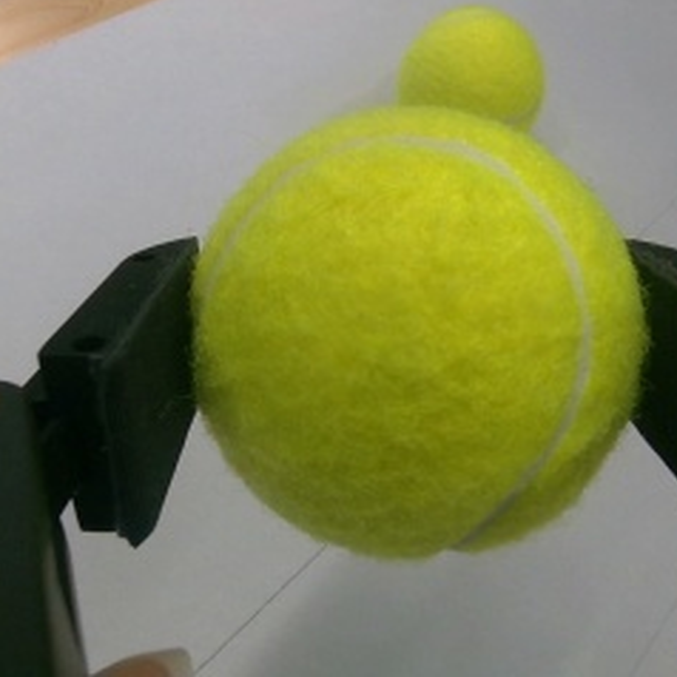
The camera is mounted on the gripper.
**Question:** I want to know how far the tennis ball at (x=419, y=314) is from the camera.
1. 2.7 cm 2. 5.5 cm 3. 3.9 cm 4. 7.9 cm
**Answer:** 4.

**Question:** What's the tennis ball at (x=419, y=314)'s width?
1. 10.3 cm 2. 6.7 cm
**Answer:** 2.

